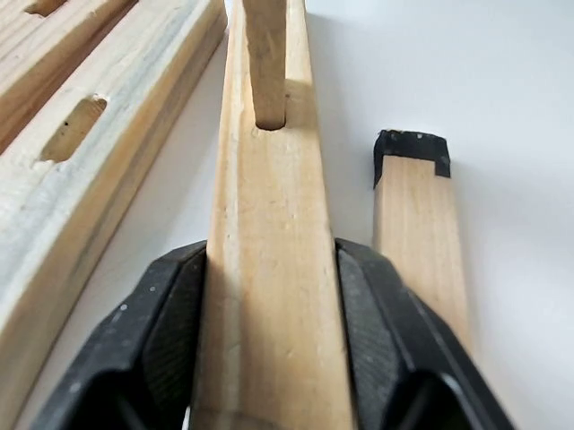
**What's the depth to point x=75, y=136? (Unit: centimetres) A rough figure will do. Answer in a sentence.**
Point x=75, y=136 is at a depth of 10cm.

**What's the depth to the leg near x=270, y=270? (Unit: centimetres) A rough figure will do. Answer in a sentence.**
The leg near x=270, y=270 is at a depth of 8cm.

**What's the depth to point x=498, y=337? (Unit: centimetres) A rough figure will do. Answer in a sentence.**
Point x=498, y=337 is at a depth of 9cm.

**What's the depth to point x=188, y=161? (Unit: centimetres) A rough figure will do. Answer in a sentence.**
Point x=188, y=161 is at a depth of 12cm.

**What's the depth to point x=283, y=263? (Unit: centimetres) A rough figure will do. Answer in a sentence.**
Point x=283, y=263 is at a depth of 8cm.

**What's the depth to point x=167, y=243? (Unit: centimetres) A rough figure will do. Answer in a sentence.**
Point x=167, y=243 is at a depth of 10cm.

